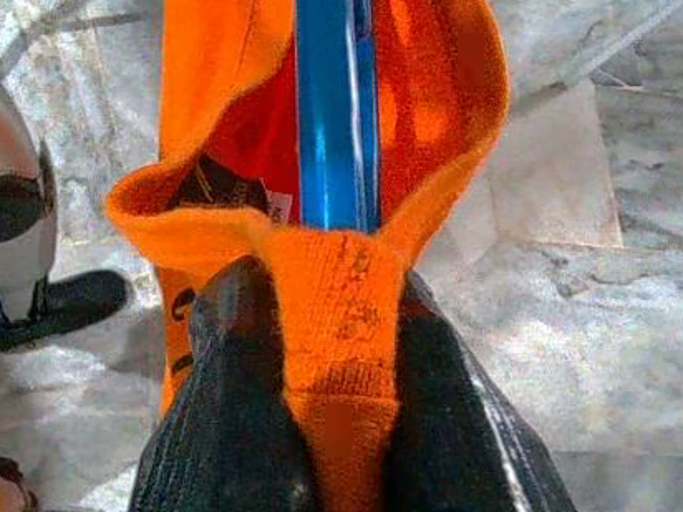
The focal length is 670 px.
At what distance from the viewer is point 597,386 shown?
3.031 ft

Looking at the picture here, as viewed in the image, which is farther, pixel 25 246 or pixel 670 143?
pixel 670 143

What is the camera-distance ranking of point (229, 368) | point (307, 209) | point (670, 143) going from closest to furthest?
point (229, 368) < point (307, 209) < point (670, 143)

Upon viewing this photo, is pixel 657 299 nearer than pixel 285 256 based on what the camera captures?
No

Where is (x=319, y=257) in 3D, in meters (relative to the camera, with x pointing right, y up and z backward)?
(-0.002, 0.000, -0.066)

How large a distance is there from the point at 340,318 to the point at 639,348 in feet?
3.251

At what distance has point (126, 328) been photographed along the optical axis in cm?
80.2

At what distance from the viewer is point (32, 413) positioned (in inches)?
29.21

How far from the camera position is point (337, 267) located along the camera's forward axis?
66 mm

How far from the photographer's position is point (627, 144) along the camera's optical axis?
108.3 cm

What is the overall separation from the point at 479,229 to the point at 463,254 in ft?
0.160

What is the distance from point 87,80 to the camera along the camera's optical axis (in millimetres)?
917

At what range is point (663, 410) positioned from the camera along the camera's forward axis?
0.934 m

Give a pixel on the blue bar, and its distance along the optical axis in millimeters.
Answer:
(322,58), 100 millimeters

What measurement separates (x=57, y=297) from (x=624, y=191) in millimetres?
822

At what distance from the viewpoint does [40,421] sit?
740 mm

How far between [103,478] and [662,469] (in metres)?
0.700

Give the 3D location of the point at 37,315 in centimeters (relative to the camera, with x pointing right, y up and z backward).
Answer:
(-34.9, -6.9, -73.9)
